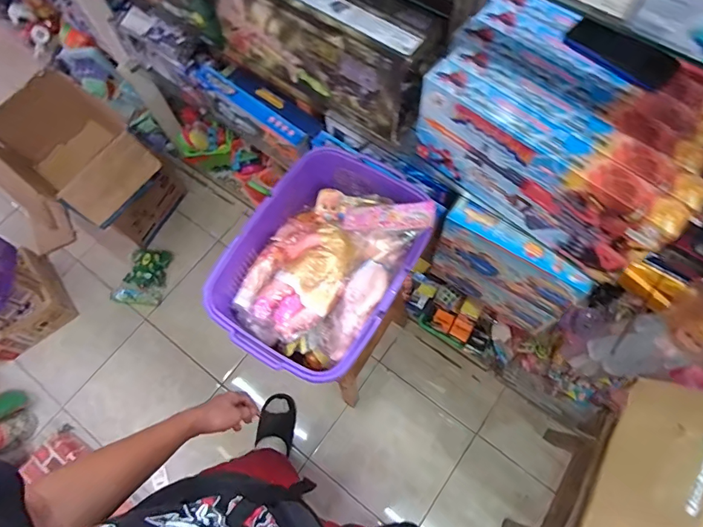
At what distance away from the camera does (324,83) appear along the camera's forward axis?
0.82m

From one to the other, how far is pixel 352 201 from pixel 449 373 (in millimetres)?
837

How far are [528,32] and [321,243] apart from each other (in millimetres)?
487

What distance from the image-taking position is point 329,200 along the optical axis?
0.90 m

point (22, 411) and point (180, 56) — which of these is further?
point (22, 411)

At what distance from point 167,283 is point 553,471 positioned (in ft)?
4.77

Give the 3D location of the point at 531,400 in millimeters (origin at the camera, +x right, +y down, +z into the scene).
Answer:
(590, 448, 1452)

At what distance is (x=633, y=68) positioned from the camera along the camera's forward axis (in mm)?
797

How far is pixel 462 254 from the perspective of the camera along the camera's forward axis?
909 millimetres

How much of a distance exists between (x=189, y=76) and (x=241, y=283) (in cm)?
71.0

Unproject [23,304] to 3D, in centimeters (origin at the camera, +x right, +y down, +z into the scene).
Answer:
(-109.1, 13.8, 147.8)

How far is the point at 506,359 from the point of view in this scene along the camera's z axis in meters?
1.36

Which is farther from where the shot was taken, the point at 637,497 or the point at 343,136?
the point at 343,136

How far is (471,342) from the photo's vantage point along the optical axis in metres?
1.37

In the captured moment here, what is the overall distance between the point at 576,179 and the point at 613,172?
46mm

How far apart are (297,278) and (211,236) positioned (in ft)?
3.45

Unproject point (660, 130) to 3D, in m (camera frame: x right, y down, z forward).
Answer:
(0.430, -0.185, 0.616)

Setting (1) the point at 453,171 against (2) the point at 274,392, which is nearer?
(1) the point at 453,171

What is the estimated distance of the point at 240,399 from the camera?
0.78 meters

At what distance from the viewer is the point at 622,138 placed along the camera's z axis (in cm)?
61.9

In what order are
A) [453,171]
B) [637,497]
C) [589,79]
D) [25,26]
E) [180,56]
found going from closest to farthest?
[637,497] < [589,79] < [453,171] < [180,56] < [25,26]

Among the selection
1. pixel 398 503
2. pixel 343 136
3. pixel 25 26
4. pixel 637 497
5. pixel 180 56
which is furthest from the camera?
pixel 25 26

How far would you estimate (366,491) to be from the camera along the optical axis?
1379 millimetres
